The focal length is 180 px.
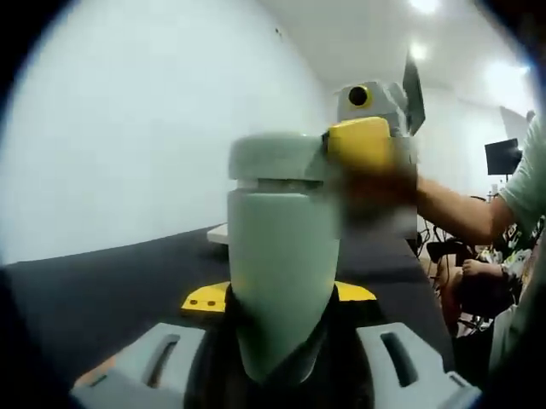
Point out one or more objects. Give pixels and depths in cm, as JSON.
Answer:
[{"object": "cup lid", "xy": [277, 158], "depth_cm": 7.1}]

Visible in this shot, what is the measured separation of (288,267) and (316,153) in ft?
0.162

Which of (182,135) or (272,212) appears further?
(182,135)

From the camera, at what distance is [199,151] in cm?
62.2

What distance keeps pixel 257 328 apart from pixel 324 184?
8.2 cm

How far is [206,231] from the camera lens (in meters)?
0.603

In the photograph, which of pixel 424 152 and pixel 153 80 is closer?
pixel 153 80

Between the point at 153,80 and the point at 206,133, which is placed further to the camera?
the point at 206,133

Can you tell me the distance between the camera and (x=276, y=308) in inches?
3.01

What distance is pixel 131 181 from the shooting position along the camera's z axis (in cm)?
39.7

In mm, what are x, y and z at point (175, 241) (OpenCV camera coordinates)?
(-296, 108, 460)

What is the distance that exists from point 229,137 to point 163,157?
347mm

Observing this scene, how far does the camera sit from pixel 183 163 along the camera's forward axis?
566mm

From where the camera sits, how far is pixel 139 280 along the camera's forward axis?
21.6cm

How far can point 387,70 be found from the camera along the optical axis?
58.63 inches

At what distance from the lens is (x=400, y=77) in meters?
1.523

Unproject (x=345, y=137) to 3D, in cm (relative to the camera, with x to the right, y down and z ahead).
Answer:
(2.7, -2.6, 6.3)

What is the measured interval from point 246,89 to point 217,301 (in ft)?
3.315
